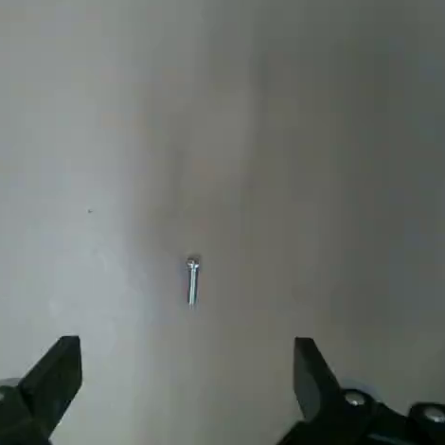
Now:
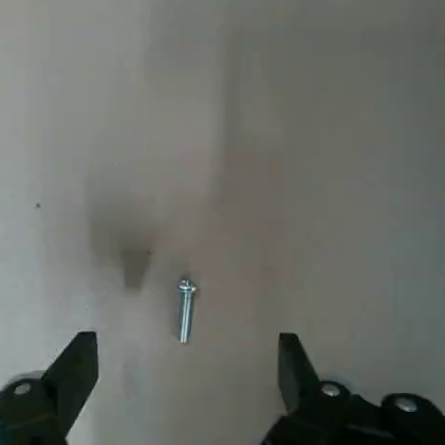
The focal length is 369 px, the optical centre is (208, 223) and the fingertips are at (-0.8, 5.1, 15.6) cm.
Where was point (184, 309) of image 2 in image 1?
[191, 282]
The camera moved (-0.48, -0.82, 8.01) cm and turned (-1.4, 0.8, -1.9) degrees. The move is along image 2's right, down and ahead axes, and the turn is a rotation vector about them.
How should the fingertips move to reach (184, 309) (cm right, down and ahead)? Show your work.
Same point in image 1: (191, 282)
Lens distortion: small
Corrected for the turn = (191, 282) rotated by (1.4, -0.8, 1.9) degrees = (184, 272)
Shift in y = 272 − 309 = -37 px
Pixels from centre = 272 − 223 = 49 px
Depth = (focal length × move down − pixels from centre × move ahead) ÷ shift = (369 × (-0.82) − 49 × 8.01) ÷ (-37) = (-302.58 − 392.49) ÷ (-37) = -695.07 ÷ (-37) = 18.8 cm
Right of the camera = (x − centre x) × depth ÷ focal length = (184 − 208) × 18.8 ÷ 369 = -1.2 cm
Down from the camera = (y − centre y) × depth ÷ focal length = (309 − 223) × 18.8 ÷ 369 = 4.4 cm
From the fingertips = (right, down, depth) − fingertips = (-1.2, 4.4, 18.8) − (-0.8, 5.1, 15.6) = (-0.4, -0.7, 3.2) cm
Between the fingers? no
